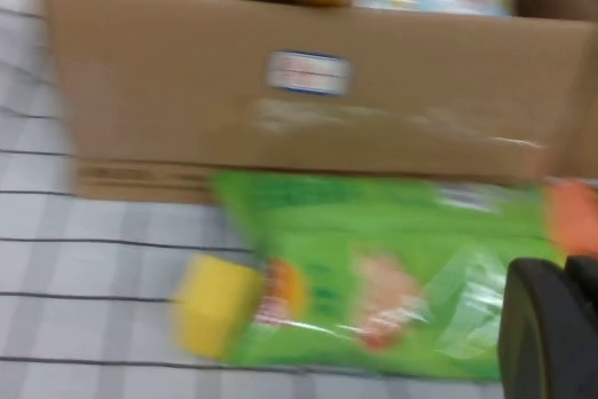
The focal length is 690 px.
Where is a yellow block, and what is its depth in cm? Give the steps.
Pixel: (217, 298)
Edges: (191, 351), (232, 263)
Apparent span = sqrt((232 - 191)^2 + (351 - 263)^2) = 97 px
Actual span: about 4.9 cm
Distance from the camera = focal length * actual span / apparent span = 690 * 4.9 / 97 = 34.9 cm
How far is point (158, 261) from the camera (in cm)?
40.5
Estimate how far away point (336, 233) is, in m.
0.356
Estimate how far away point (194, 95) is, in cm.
38.2
